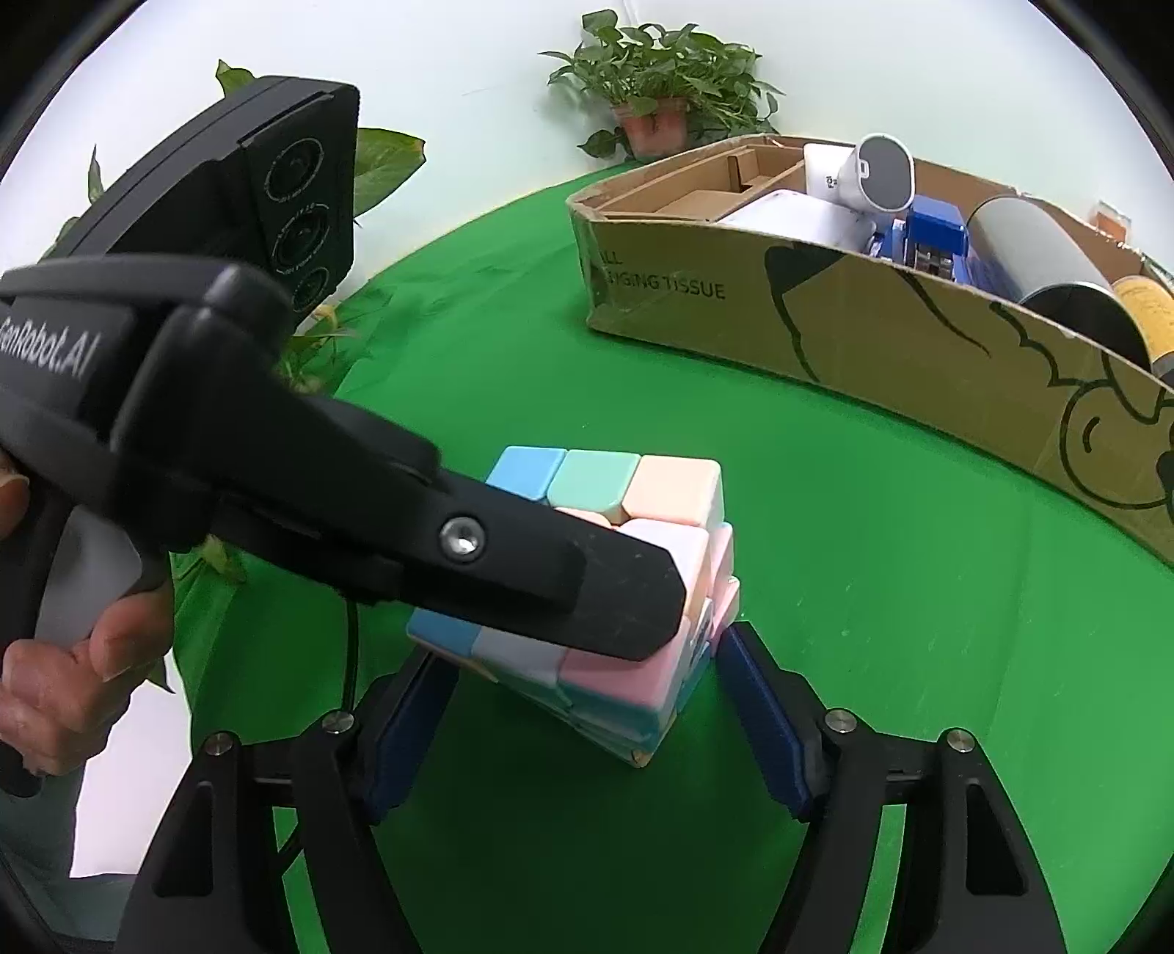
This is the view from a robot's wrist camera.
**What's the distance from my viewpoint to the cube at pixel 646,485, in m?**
0.104 m

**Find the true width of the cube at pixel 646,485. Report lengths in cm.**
2.2 cm

